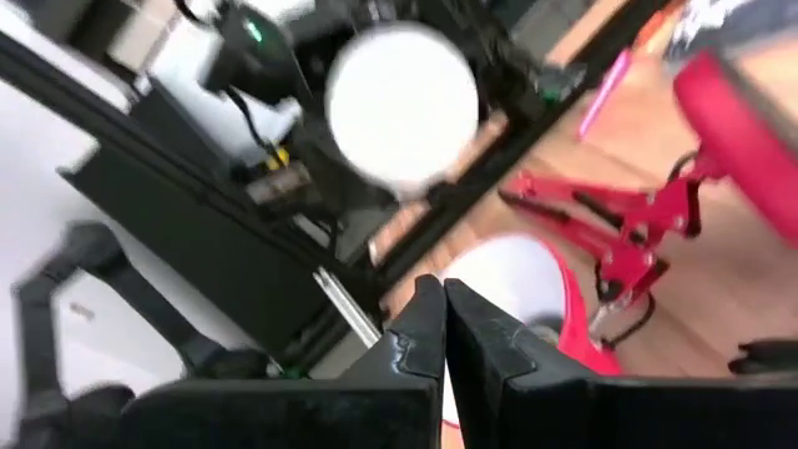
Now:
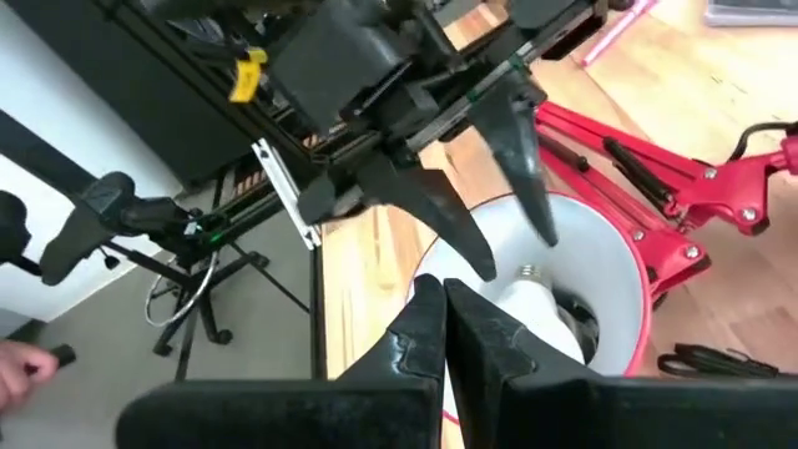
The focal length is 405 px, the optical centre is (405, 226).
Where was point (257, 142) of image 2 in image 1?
[316, 271]
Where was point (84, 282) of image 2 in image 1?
out of view
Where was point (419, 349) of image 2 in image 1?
on the gripper
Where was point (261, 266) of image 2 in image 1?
hidden
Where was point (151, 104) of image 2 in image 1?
[234, 282]
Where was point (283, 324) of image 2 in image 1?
out of view
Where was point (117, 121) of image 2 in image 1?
[207, 304]
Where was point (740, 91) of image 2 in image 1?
hidden
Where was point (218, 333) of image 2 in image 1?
out of view
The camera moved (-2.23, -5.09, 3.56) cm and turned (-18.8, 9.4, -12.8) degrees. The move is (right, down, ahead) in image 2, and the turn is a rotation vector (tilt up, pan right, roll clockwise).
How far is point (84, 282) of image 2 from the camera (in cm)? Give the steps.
Match in image 1: out of view, so can't triangulate
Depth ≈ 281.0 cm
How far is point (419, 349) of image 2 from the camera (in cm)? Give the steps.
Match in image 1: it moves with the camera, so can't triangulate
Depth ≈ 6.6 cm
